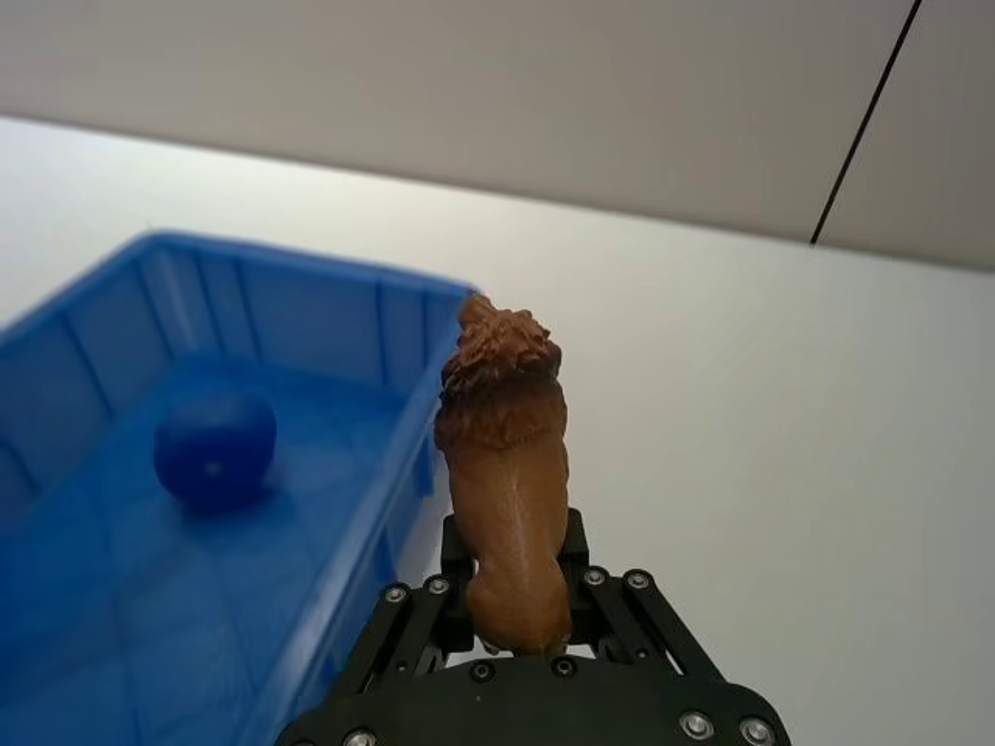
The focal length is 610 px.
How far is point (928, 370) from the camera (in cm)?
38.0
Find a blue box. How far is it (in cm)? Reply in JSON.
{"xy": [160, 625], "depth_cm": 22.9}
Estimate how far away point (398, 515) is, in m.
0.24
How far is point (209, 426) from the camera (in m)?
0.24
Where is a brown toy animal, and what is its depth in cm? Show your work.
Pixel: (502, 415)
Endpoints: (449, 476), (566, 473)
Size in pixels = √((566 − 449)² + (476 − 473)²) = 117 px
True size ≈ 3.0 cm
Distance from the camera = focal length × true size ÷ size in pixels = 610 × 3.0 ÷ 117 = 15.6 cm
